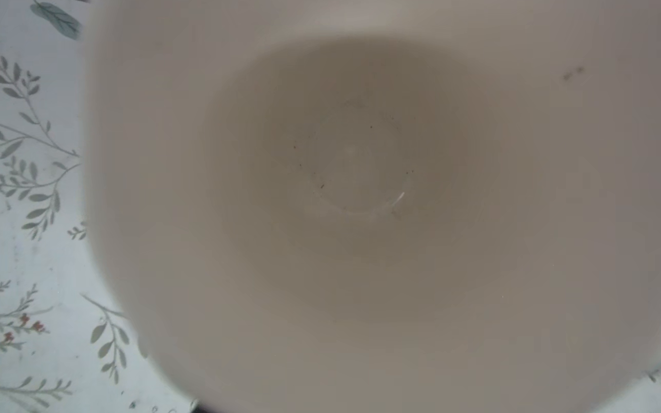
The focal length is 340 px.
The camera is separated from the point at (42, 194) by 16.1 cm.
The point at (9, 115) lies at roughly 15.8 cm from the camera.
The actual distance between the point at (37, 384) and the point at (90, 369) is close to 2.5 cm.
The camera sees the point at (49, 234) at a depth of 16.2 cm.
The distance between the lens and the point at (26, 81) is 15.6 cm.
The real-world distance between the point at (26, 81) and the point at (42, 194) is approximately 5.0 cm.
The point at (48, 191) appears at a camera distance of 16.0 cm.
